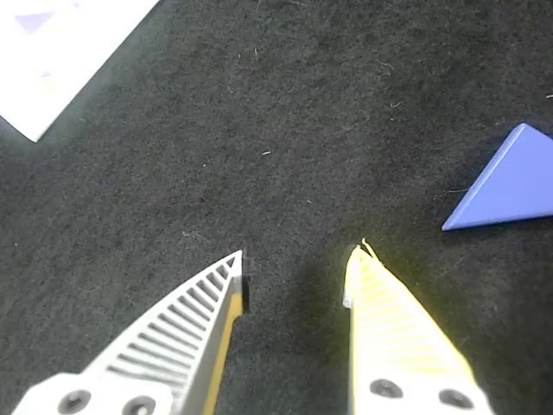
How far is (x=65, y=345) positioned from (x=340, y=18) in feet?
0.57

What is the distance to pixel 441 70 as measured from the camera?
0.16 metres

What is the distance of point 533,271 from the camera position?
0.14 meters

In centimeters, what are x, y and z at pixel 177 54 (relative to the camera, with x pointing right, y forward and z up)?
(-4.0, 17.7, 6.7)

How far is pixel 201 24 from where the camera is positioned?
0.588 feet

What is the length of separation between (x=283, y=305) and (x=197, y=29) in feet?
0.42

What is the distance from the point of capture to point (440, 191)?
145 mm

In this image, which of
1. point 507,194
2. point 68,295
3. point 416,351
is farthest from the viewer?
point 68,295

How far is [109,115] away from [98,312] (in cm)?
8.4

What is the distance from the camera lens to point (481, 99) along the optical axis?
0.500 feet

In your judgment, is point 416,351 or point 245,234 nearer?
point 416,351

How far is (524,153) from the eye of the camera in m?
0.14

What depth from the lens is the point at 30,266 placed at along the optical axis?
0.529 ft

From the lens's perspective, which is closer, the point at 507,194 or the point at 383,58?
the point at 507,194

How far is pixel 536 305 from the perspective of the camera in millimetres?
132

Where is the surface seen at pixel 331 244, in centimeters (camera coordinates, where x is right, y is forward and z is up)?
(2.4, 14.6, -1.5)

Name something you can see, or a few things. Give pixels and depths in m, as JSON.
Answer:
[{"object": "purple triangle", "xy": [509, 181], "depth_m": 0.136}]

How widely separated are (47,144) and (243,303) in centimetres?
12.0
